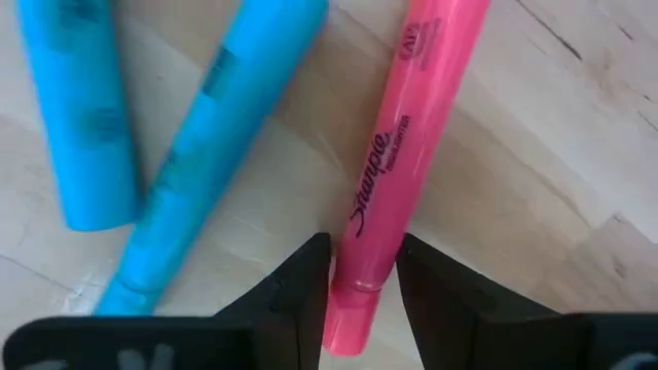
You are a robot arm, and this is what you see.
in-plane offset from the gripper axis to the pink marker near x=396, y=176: 0.2 inches to the right; 1.1 inches up
